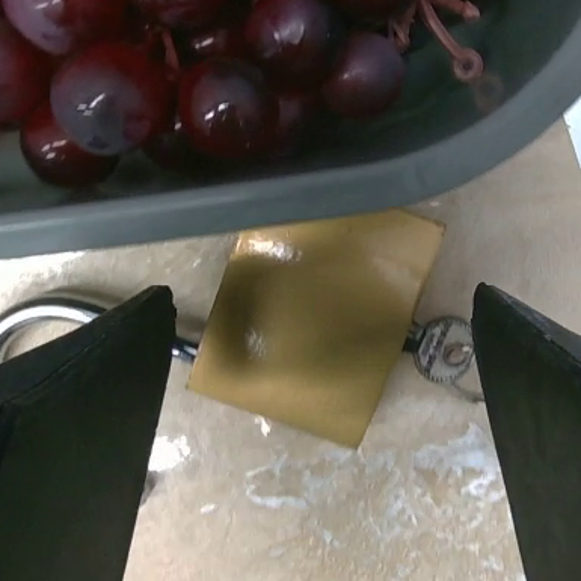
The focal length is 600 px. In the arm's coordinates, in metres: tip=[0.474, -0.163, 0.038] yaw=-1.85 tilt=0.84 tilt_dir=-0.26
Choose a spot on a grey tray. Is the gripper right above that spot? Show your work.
Grey tray: at (285, 181)
Going straight down, the gripper lands at: (322, 295)
Offset right in the image ≈ -0.006 m
Offset up in the image ≈ 0.027 m
Image right, in the arm's axes = (cos(yaw), sin(yaw)) = (cos(-1.85), sin(-1.85)) = (-0.276, -0.961)
Image up, in the arm's axes = (-sin(yaw), cos(yaw)) = (0.961, -0.276)
Move = offset right · image right + offset up · image up = -0.006 · (-0.276, -0.961) + 0.027 · (0.961, -0.276) = (0.028, -0.002) m
Goal = tip + move = (0.474, -0.163) + (0.028, -0.002) = (0.502, -0.165) m
Distance to move = √(0.028² + (-0.002)²) = 0.028 m
Lined up (within 0.02 m)? 0.028 ≥ 0.02, so no
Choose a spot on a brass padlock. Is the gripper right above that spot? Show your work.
Brass padlock: at (313, 325)
Going straight down, the gripper lands at: (322, 295)
Offset right in the image ≈ -0.003 m
Offset up in the image ≈ -0.008 m
Image right, in the arm's axes = (cos(yaw), sin(yaw)) = (cos(-1.85), sin(-1.85)) = (-0.276, -0.961)
Image up, in the arm's axes = (-sin(yaw), cos(yaw)) = (0.961, -0.276)
Move = offset right · image right + offset up · image up = -0.003 · (-0.276, -0.961) + (-0.008) · (0.961, -0.276) = (-0.007, 0.005) m
Goal = tip + move = (0.474, -0.163) + (-0.007, 0.005) = (0.467, -0.158) m
Distance to move = √((-0.007)² + 0.005²) = 0.009 m
Lined up (within 0.02 m)? 0.009 < 0.02, so yes
